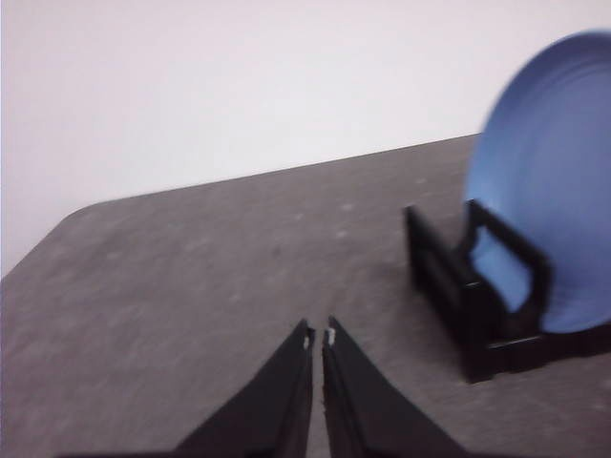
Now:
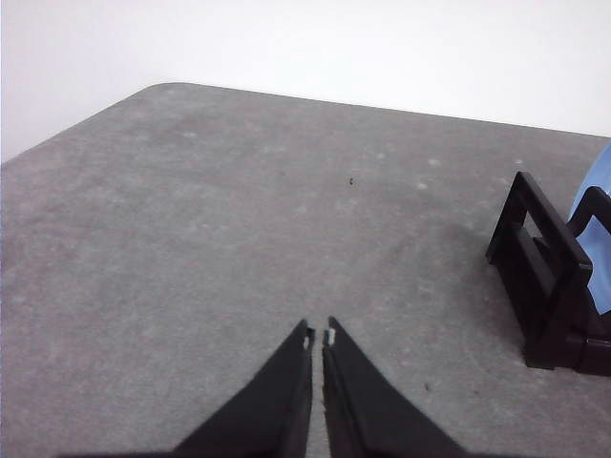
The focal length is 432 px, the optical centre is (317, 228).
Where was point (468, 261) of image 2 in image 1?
[397, 296]
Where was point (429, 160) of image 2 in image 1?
[342, 206]
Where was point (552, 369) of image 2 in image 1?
[491, 379]
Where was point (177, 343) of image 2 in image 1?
out of view
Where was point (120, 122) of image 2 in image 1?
[41, 266]
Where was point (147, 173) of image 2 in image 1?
[77, 311]
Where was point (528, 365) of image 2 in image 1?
[469, 383]
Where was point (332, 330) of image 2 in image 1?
on the gripper
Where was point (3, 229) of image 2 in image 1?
out of view
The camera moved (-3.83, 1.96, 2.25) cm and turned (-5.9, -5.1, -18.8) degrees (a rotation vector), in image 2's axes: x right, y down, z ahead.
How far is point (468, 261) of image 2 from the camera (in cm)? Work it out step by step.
Same point in image 1: (397, 296)
Lens distortion: small
With the camera's turn undone = (397, 296) rotated by (5.9, 5.1, 18.8) degrees = (416, 281)
Shift in x = 416 − 468 = -52 px
Pixels from centre = 416 − 317 = 99 px
Depth = (focal length × move right − pixels from centre × move ahead) ÷ shift = (432 × (-3.83) − 99 × 2.25) ÷ (-52) = (-1654.56 − 222.75) ÷ (-52) = -1877.31 ÷ (-52) = 36.1 cm
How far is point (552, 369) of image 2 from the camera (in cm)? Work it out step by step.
Same point in image 1: (491, 379)
Lens distortion: small
With the camera's turn undone = (491, 379) rotated by (5.9, 5.1, 18.8) degrees = (478, 389)
Shift in x = 478 − 552 = -74 px
Pixels from centre = 478 − 317 = 161 px
Depth = (focal length × move right − pixels from centre × move ahead) ÷ shift = (432 × (-3.83) − 161 × 2.25) ÷ (-74) = (-1654.56 − 362.25) ÷ (-74) = -2016.81 ÷ (-74) = 27.3 cm
